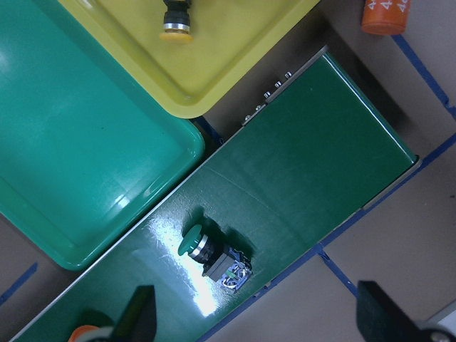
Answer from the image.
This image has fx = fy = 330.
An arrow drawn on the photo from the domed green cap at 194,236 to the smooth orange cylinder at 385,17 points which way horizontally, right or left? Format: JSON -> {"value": "right"}
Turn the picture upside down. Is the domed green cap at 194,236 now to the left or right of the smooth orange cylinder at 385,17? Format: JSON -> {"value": "right"}
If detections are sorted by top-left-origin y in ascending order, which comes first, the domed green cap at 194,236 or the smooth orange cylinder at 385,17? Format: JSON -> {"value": "the smooth orange cylinder"}
